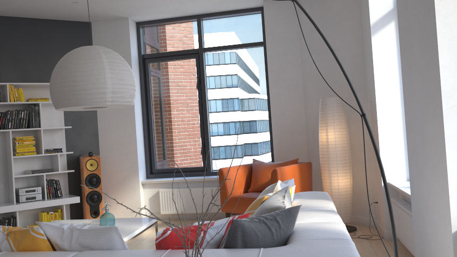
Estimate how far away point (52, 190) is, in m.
6.526
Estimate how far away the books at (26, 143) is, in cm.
645.1
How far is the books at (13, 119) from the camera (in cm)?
634.2
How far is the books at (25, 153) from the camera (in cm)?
643.1
